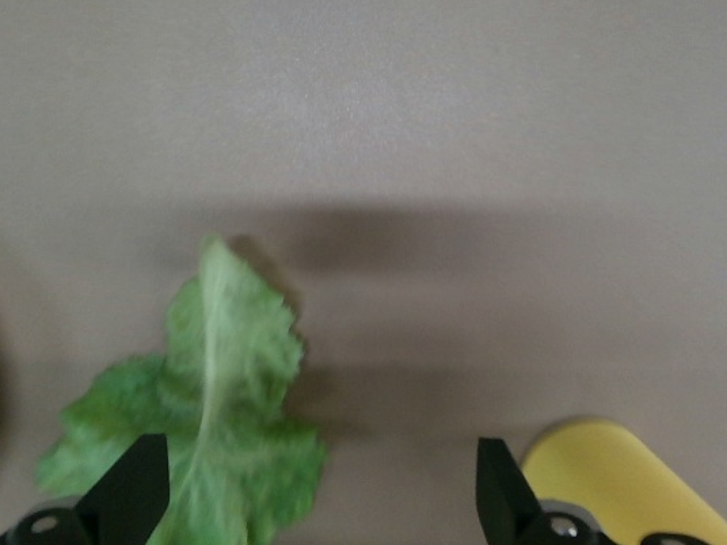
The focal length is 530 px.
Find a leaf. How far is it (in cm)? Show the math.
Position in the image: (246, 464)
Endpoints: (118, 364), (300, 517)
Span in the image = sqrt((300 - 118)**2 + (517 - 364)**2) = 238 px
Physical span ~ 11.0 cm
Depth = focal length * physical span / span in the image = 530 * 11.0 / 238 = 24.5 cm
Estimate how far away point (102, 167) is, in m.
0.22
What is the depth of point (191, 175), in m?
0.22
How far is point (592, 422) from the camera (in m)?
0.24
